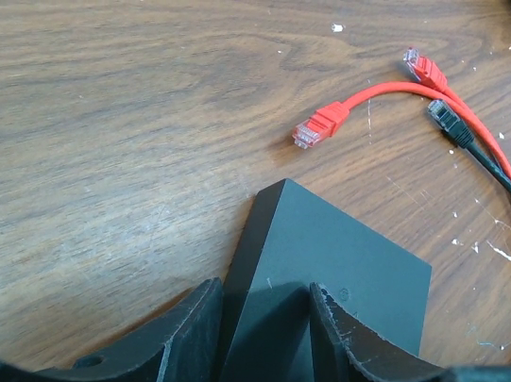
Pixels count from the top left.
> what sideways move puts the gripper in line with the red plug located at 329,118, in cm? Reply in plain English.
Centering the tool tip on the red plug located at 329,118 calls for a sideways translation of 3.1 cm right.
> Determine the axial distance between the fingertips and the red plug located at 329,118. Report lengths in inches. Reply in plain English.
Counting only the direction the gripper points, the red plug located at 329,118 is ahead of the jaw tips by 3.5 in.
